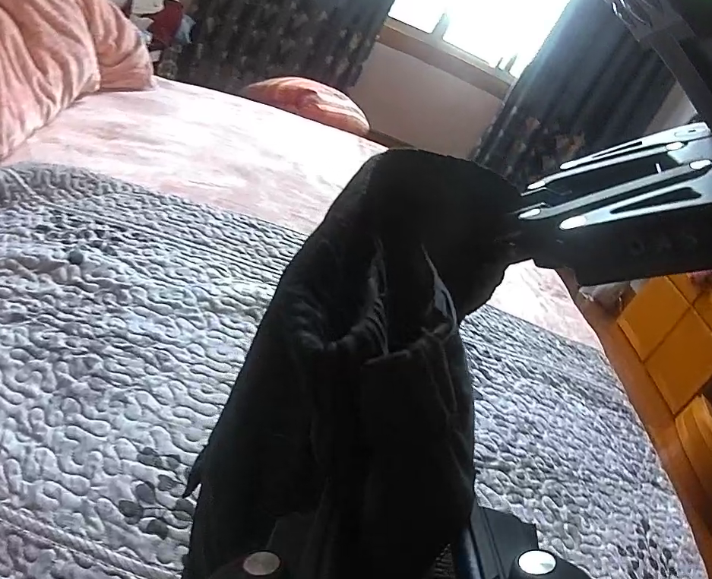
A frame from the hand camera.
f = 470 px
[request] Give me the range from the camera to the spot at [389, 517].
[A] 0.09 metres [B] 0.30 metres [C] 0.17 metres
[reply] A
[request] i need the depth for the spot at [286, 5]
[A] 1.23 metres [B] 2.69 metres [C] 0.56 metres [D] 0.26 metres
[reply] B
[request] Okay, how far behind the spot at [325, 526] does the spot at [518, 177] sit?
[A] 1.81 metres [B] 5.79 metres [C] 3.24 metres
[reply] C
[request] whats closer to the camera the spot at [248, 567] or the spot at [119, 87]
[A] the spot at [248, 567] [B] the spot at [119, 87]
[reply] A
[request] The spot at [119, 87] to the spot at [325, 526], how far?
[A] 2.69 metres [B] 4.94 metres [C] 9.05 metres [D] 1.47 metres
[reply] D
[request] What is the distance between the camera and the spot at [549, 81]?
[A] 4.46 metres [B] 2.93 metres
[reply] B
